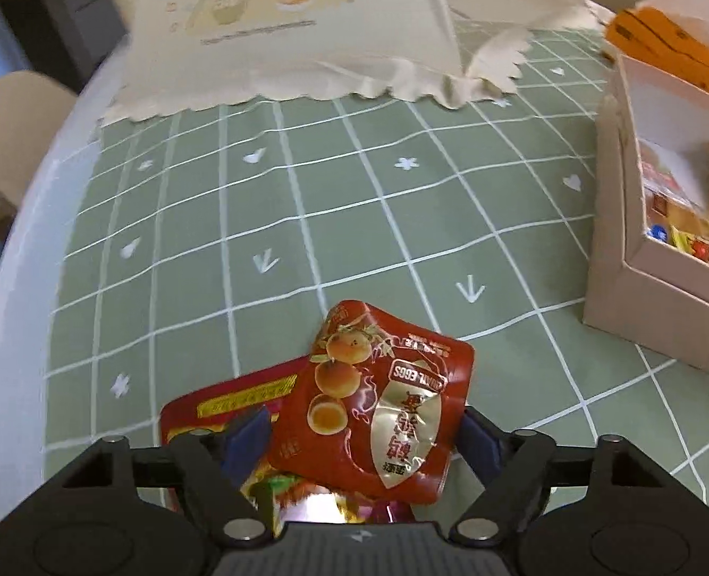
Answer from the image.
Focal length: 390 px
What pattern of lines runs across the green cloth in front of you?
A white grid

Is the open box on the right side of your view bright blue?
No, it's pale pink.

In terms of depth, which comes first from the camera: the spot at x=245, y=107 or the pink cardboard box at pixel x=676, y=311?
pink cardboard box at pixel x=676, y=311

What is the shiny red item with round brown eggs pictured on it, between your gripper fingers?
It is a sealed food pouch of quail eggs.

